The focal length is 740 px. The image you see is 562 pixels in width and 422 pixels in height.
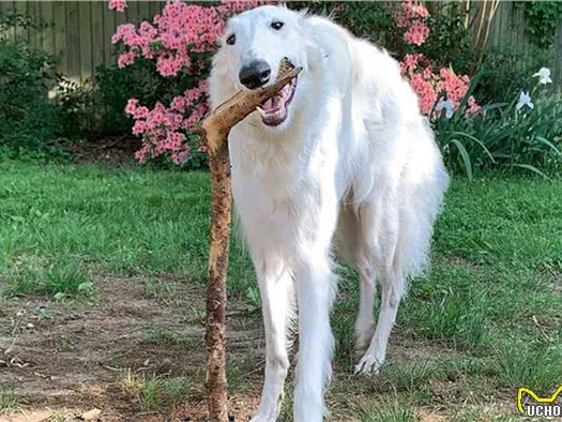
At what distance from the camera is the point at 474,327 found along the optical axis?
328cm

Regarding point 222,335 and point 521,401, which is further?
point 521,401

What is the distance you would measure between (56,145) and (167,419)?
5.57 meters

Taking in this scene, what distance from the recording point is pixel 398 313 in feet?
11.9

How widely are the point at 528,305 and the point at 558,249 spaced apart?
0.92 meters

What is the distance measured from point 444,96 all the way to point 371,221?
3916mm

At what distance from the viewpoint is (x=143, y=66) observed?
773cm

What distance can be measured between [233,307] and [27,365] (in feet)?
3.51

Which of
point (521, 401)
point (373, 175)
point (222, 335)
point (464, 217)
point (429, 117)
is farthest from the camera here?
point (429, 117)

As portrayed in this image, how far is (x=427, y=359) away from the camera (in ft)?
10.2

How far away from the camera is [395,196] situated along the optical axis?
11.1 ft

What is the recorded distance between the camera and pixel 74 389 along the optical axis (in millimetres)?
2782

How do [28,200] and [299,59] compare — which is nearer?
[299,59]

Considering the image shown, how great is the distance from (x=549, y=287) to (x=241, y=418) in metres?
2.03

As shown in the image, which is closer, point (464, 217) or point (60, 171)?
point (464, 217)

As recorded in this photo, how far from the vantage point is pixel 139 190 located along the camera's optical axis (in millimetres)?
5864

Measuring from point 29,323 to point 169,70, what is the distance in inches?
159

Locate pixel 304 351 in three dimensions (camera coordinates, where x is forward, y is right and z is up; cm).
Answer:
(254, 8, -48)

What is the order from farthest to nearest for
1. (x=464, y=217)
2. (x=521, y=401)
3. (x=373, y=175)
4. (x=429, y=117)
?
(x=429, y=117) > (x=464, y=217) > (x=373, y=175) > (x=521, y=401)

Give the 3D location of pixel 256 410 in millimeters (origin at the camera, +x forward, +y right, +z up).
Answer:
(2712, -90, -728)

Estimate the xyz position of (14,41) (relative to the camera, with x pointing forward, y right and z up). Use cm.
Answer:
(827, -295, 188)

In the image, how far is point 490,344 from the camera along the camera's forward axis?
3188mm

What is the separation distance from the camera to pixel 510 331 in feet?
11.0
